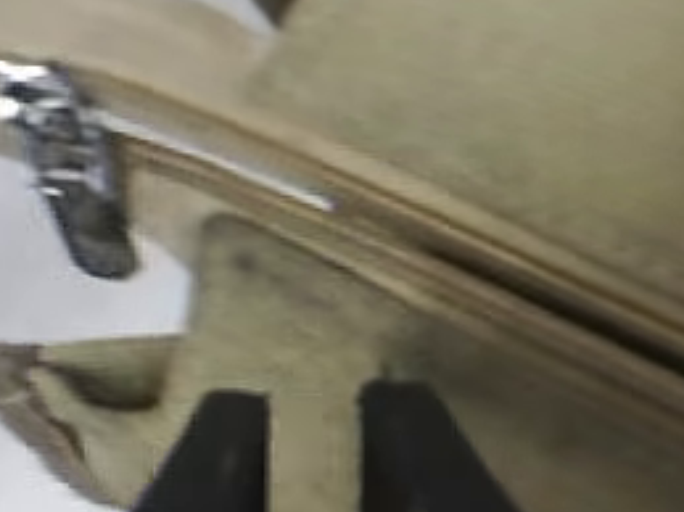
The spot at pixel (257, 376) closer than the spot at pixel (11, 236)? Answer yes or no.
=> Yes
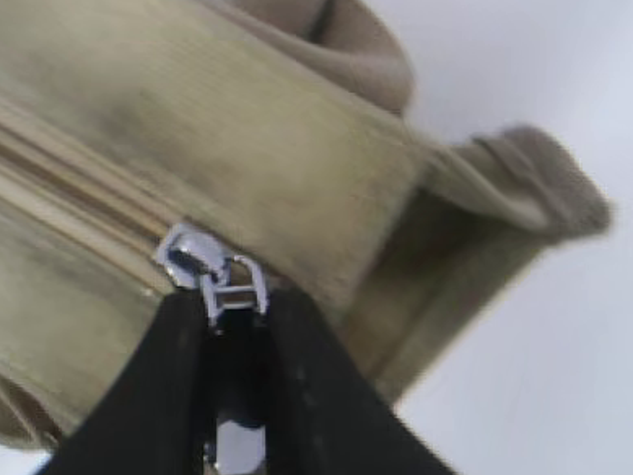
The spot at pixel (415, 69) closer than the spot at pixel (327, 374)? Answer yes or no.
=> No
